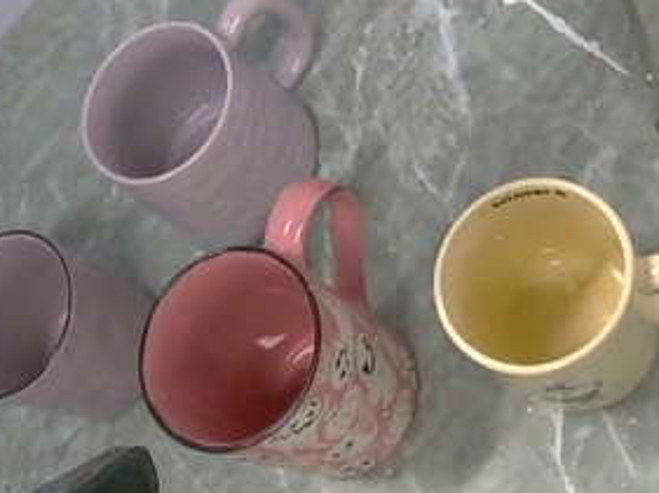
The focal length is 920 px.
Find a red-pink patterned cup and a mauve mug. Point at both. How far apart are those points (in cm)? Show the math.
Red-pink patterned cup: pixel (270, 365), depth ≈ 46.5 cm
Mauve mug: pixel (223, 118), depth ≈ 44.4 cm
Offset across the image ≈ 12.1 cm
Depth offset = 46.5 − 44.4 = 2.1 cm
Straight-line distance = √(offset across the image² + depth offset²) = √(12.1² + 2.1²) = 12.3 cm
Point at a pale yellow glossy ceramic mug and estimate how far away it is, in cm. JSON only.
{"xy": [547, 299], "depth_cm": 44.7}
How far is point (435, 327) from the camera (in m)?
0.48
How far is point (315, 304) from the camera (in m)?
0.37
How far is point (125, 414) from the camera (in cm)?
53.2
